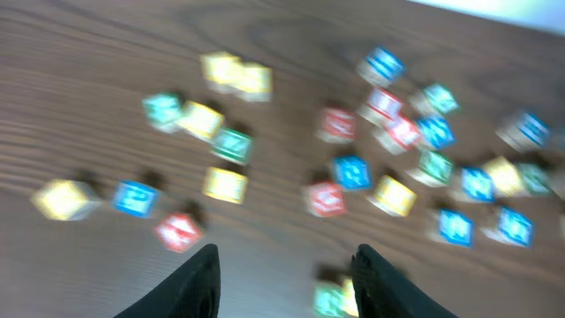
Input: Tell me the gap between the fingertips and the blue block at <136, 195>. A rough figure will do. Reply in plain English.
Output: 25 centimeters from the fingertips.
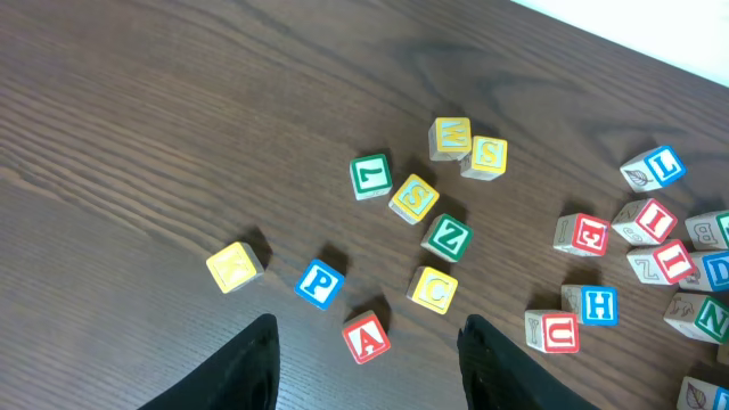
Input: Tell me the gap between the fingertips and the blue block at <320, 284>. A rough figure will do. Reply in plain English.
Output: 20 centimeters from the fingertips.
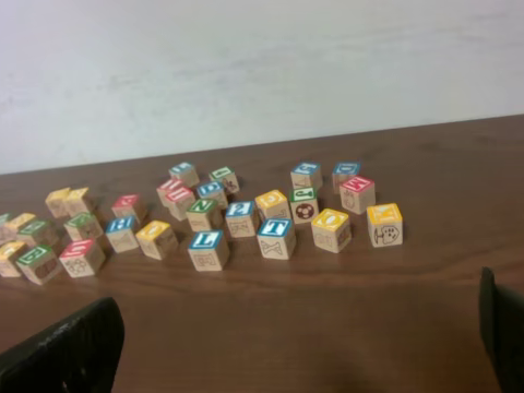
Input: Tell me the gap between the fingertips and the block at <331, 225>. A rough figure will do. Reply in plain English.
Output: 26 centimeters from the fingertips.
